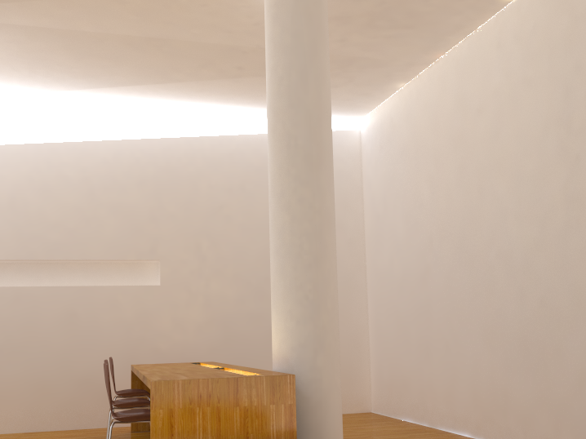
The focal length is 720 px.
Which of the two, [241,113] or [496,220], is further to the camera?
[241,113]

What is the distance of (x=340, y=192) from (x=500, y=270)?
10.00ft

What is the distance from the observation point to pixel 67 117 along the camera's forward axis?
7.55 meters

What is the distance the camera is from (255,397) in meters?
3.80

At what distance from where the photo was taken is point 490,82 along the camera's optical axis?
5.40m

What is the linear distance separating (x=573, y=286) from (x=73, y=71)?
15.1ft

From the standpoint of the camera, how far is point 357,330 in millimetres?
7808

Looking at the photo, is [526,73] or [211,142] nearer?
[526,73]

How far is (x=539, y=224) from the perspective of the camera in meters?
4.75

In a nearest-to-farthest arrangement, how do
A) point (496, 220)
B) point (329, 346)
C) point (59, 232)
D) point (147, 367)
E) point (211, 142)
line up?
point (329, 346) < point (496, 220) < point (147, 367) < point (59, 232) < point (211, 142)

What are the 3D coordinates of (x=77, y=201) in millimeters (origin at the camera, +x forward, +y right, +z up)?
(7313, -2166, 183)

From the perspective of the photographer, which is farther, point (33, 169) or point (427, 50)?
point (33, 169)

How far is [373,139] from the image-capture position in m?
7.81

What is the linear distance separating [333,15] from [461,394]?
3.12 meters

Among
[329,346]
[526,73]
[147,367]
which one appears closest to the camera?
[329,346]

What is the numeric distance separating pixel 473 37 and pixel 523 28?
2.35ft

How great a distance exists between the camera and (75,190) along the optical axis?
24.0 ft

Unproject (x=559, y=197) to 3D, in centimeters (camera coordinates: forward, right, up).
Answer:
(455, 168, 14)

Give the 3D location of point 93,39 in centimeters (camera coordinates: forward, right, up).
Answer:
(589, -160, 145)

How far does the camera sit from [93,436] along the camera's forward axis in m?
6.36

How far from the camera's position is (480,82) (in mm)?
5561

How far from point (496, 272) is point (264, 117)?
144 inches

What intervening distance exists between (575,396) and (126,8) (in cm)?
404
